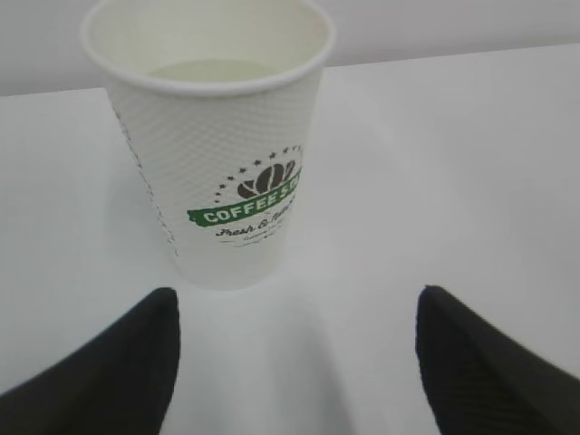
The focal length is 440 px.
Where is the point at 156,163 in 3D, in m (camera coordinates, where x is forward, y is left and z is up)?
(0.153, 0.046, 0.013)

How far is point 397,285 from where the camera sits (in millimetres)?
219

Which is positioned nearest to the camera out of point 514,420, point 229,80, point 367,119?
point 514,420

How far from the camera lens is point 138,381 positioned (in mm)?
89

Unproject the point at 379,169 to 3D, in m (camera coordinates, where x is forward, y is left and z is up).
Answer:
(0.286, -0.057, 0.022)

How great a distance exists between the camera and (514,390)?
71mm

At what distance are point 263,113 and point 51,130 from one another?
0.227m

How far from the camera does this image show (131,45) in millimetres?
175

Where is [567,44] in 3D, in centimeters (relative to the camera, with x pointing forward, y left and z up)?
(44.2, -27.3, 15.5)

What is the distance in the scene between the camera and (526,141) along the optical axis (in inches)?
12.40

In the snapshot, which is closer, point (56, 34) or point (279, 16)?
point (279, 16)

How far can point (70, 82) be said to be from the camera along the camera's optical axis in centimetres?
36.3

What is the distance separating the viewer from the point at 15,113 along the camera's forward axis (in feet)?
1.041

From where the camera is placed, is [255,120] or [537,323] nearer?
[255,120]

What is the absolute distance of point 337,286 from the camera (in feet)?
0.710

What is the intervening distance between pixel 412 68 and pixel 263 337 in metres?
0.289

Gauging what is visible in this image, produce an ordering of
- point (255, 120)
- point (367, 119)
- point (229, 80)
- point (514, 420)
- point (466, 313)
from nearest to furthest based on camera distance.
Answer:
point (514, 420), point (466, 313), point (255, 120), point (229, 80), point (367, 119)

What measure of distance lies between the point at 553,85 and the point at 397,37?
0.455 ft

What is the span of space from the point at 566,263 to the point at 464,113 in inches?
5.71

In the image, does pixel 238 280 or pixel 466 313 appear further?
pixel 238 280

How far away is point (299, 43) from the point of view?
17.5 centimetres

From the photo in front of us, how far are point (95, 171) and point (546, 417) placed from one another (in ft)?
0.872

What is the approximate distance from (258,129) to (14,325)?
144mm
